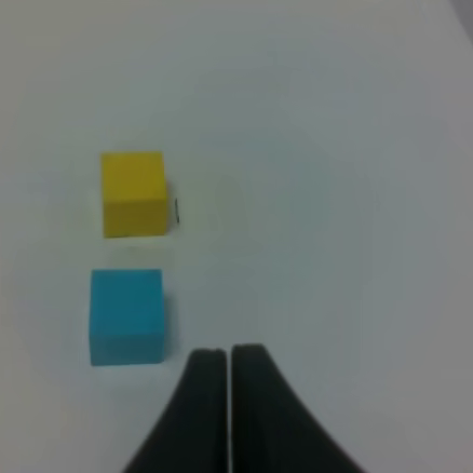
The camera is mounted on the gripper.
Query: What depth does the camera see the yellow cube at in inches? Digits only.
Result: 15.3
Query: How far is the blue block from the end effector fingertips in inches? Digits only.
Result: 8.9
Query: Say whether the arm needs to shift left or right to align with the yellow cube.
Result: left
